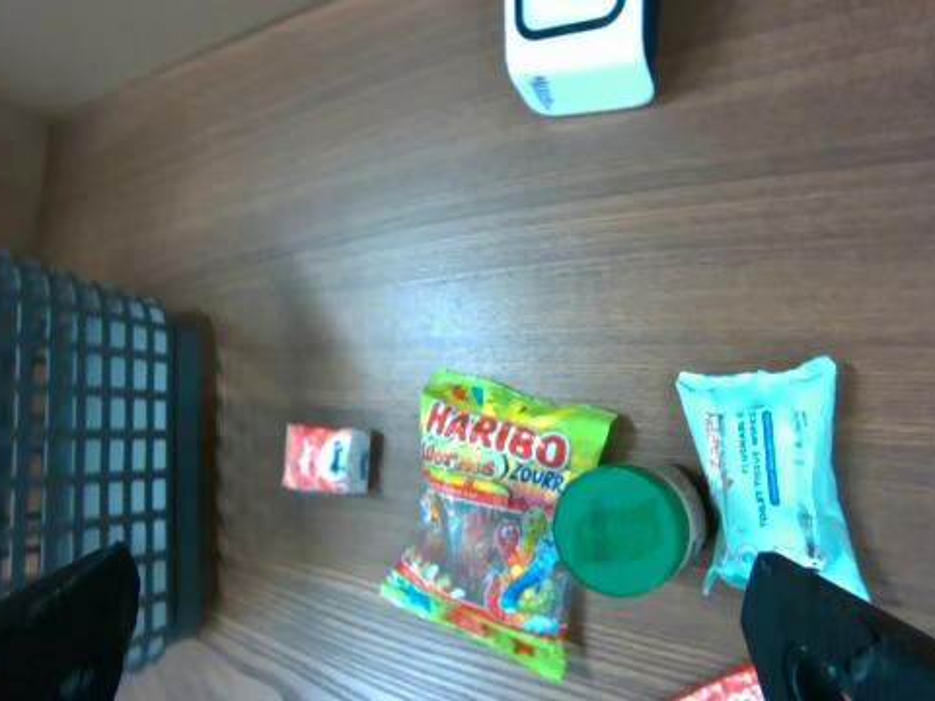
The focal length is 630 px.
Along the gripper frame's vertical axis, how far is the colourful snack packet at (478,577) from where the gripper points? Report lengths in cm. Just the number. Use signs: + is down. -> 23.8
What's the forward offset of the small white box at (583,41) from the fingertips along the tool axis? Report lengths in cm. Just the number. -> 36.0
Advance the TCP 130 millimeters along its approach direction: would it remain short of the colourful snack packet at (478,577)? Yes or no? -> yes
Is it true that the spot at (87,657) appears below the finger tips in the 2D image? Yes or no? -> yes
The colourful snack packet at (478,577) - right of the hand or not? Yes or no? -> yes
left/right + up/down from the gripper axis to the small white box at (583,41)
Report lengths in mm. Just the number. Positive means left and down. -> -86, -82
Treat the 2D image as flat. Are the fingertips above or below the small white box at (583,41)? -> below
